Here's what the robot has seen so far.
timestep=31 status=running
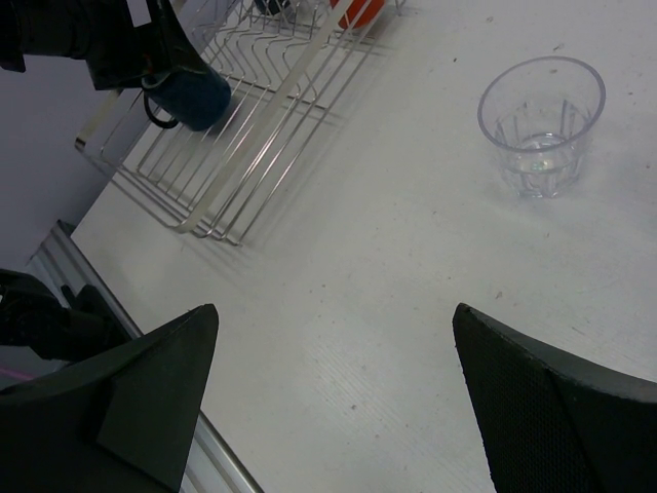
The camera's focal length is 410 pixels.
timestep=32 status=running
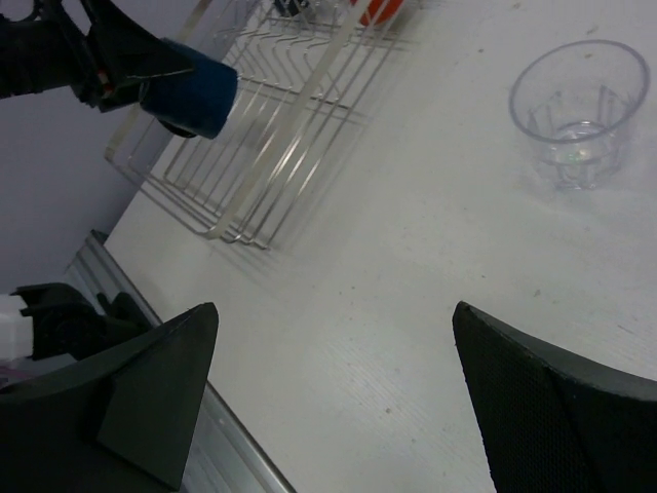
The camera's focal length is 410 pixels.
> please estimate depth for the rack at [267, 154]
Roughly 399 millimetres.
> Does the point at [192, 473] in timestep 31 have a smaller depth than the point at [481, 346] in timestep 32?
No.
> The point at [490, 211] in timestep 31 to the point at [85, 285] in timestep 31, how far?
Roughly 560 millimetres.
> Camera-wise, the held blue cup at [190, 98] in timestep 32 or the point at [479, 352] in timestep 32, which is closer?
The point at [479, 352] in timestep 32.
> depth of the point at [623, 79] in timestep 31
Roughly 354 millimetres.
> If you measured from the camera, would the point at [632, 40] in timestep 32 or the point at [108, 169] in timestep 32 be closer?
The point at [632, 40] in timestep 32.
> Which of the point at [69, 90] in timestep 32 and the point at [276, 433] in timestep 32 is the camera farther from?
The point at [69, 90] in timestep 32.
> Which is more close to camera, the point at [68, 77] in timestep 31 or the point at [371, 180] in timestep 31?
The point at [371, 180] in timestep 31.
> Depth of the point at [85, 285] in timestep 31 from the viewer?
Roughly 587 millimetres.
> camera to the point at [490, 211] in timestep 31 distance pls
Roughly 366 millimetres.
